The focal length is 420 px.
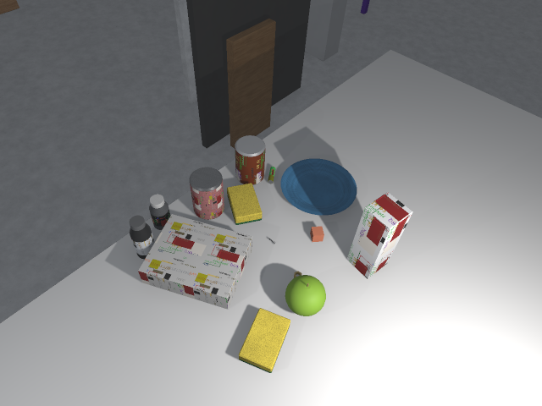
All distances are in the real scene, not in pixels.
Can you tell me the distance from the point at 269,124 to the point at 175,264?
1.744 m

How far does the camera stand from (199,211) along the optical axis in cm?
97.0

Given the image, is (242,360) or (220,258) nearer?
(242,360)

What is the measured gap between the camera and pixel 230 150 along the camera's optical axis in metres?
2.348

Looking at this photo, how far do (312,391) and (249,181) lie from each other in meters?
0.511

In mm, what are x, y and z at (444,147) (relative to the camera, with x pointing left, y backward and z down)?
(-497, -1194, -159)

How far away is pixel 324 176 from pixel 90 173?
5.081 feet

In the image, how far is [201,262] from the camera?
856 mm

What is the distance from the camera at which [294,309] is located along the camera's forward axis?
809 mm

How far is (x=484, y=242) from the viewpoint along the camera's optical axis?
0.986 metres

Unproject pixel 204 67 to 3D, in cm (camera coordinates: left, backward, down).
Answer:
(31.6, -197.7, -64.5)

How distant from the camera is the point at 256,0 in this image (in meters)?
1.993

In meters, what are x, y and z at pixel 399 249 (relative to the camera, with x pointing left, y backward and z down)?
(-0.296, -0.961, 0.108)

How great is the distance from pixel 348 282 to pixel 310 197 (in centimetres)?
24.6

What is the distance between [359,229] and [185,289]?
37.0cm

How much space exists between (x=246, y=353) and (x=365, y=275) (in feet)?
1.020

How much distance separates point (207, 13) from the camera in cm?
181.0

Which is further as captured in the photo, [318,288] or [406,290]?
[406,290]

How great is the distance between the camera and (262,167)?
1.033 meters

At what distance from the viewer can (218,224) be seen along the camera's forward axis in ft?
3.226

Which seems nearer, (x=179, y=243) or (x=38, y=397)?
(x=38, y=397)
